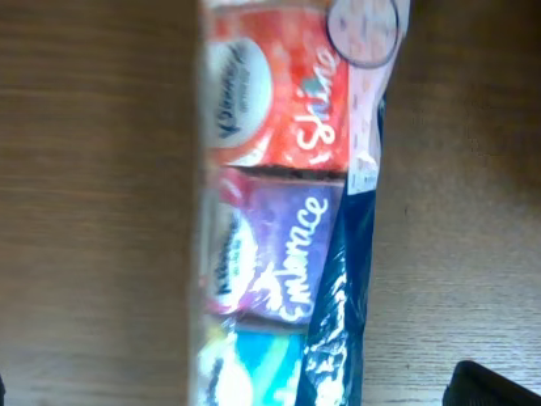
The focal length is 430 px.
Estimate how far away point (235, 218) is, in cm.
15.0
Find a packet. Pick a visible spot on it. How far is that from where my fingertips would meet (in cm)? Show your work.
Where the fingertips would meet: pixel (236, 387), depth ≈ 9.5 cm
Packet: pixel (296, 56), depth ≈ 13.7 cm
Ahead = object depth - fingertip depth = 13.7 - 9.5 = 4.2 cm
Right of the fingertips ≈ 1.9 cm
Down from the fingertips ≈ -9.2 cm
Distance = √(ahead² + right² + down²) = √(4.2² + 1.9² + (-9.2)²) = 10.3 cm
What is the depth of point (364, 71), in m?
0.140
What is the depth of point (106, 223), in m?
0.209
